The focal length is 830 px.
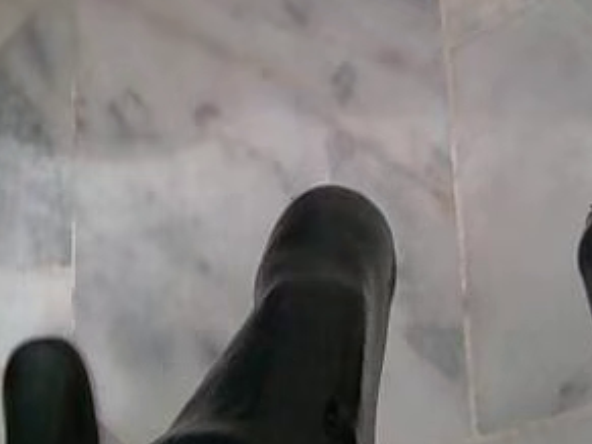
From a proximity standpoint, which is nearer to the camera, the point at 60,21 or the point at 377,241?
the point at 377,241

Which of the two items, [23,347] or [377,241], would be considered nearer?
[377,241]

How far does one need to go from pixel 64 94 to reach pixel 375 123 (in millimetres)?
265

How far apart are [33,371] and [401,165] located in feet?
1.083

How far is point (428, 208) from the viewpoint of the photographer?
25.36 inches

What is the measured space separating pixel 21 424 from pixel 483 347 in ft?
1.158

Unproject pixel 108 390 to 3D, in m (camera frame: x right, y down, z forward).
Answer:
(-0.146, 0.131, 0.672)

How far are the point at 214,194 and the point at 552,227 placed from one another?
0.268 m

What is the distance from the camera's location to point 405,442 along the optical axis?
0.631 m

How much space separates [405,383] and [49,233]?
0.312 m

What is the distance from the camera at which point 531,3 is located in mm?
645

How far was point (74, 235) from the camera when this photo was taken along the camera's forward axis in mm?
689

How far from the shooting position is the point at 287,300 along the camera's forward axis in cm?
7.5

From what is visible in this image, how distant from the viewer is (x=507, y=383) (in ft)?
2.039

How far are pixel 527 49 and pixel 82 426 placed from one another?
17.93 inches

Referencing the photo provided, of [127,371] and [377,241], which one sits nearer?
[377,241]

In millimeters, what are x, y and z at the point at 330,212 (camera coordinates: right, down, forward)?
(4, -1, 95)

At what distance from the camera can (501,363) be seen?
0.624 m

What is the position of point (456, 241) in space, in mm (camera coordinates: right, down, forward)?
(125, 15, 638)

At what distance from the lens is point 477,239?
63.6cm

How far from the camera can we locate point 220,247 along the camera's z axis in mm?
668
